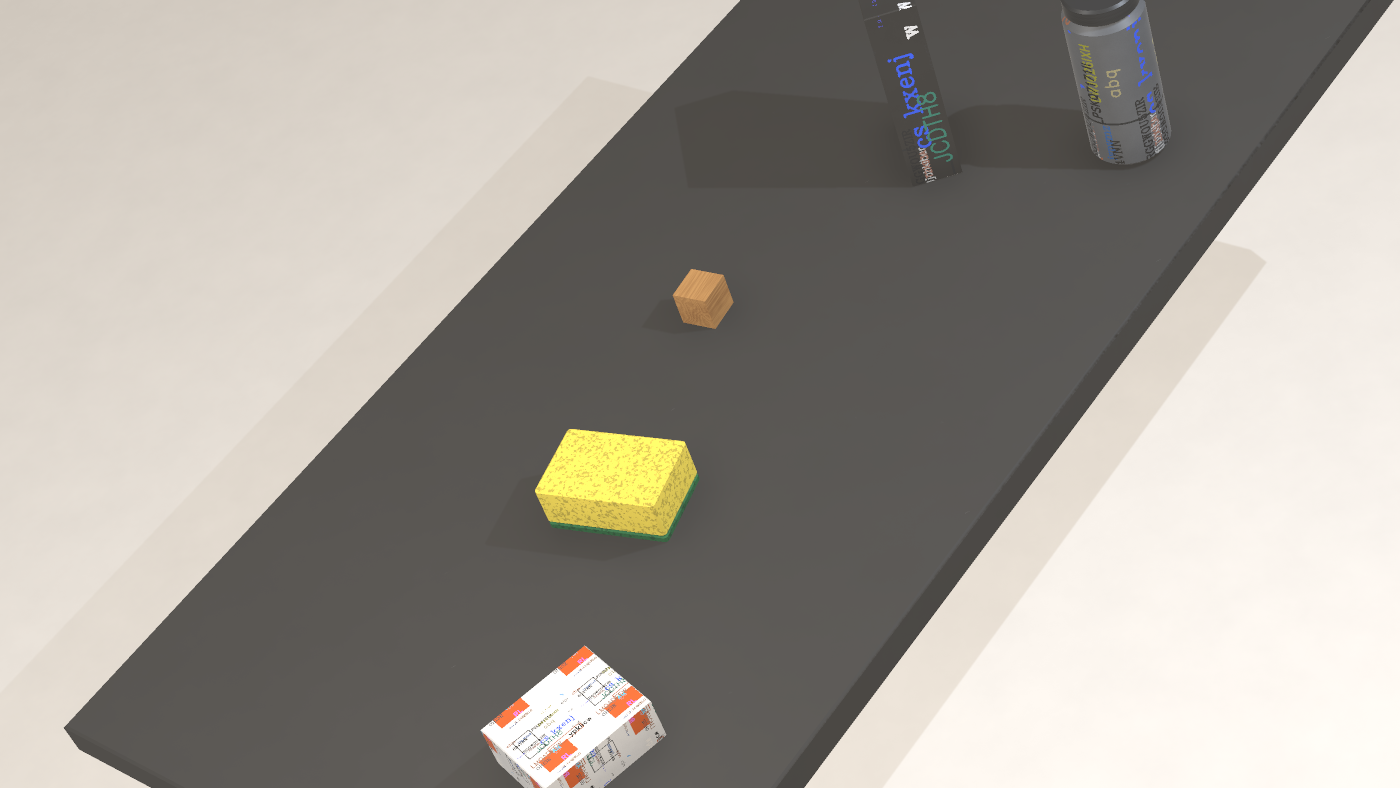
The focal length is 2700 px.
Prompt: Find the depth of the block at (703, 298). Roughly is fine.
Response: About 2.0 m.

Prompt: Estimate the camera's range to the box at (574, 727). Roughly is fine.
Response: The camera is 1.8 m from the box at (574, 727).

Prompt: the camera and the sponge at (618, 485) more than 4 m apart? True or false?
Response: false

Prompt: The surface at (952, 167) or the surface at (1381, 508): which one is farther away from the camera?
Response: The farther one is the surface at (1381, 508).

